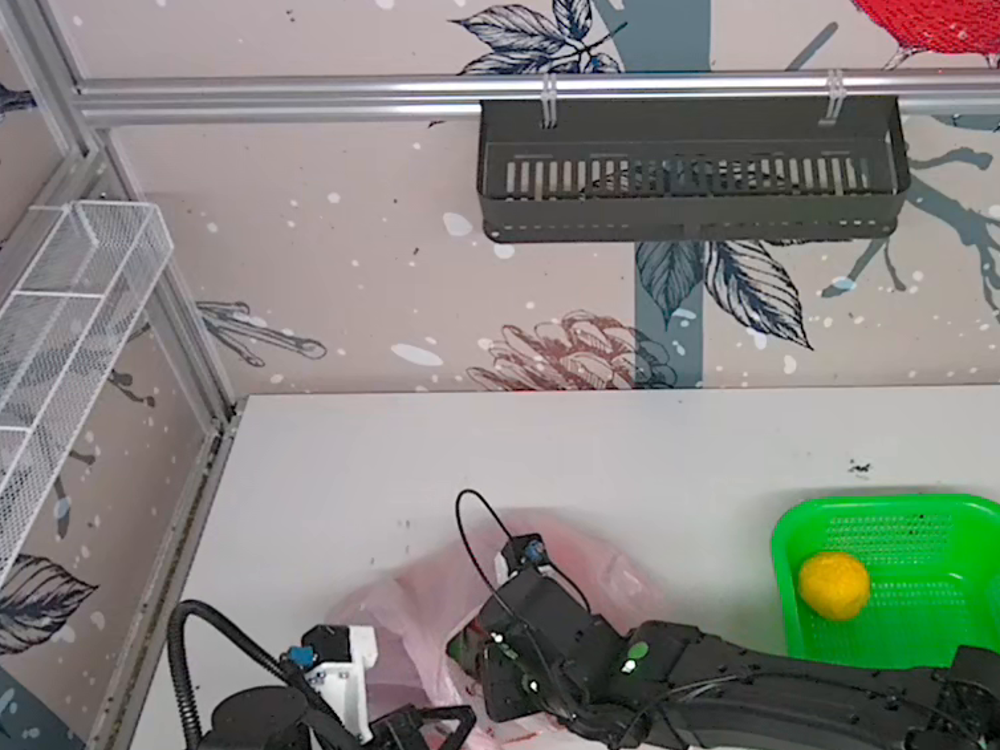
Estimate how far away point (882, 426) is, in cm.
121.6
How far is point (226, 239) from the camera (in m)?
1.12
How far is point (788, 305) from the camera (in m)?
1.21
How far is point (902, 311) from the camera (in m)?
1.22
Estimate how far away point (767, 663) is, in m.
0.61
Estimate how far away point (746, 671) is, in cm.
61.4
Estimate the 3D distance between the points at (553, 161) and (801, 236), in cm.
32.2
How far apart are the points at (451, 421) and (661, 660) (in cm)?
69.2
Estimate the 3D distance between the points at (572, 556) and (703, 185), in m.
0.46
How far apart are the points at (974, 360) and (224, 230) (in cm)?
93.9
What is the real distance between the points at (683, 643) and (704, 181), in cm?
62.5
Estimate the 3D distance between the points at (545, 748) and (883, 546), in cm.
41.7
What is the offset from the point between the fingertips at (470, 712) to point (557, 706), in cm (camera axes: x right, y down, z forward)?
7.4, -1.6, -4.9
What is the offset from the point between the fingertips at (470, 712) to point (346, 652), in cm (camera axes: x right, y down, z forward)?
-8.2, -5.9, -5.9
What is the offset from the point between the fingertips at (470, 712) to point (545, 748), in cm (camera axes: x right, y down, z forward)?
4.7, 7.4, 16.4
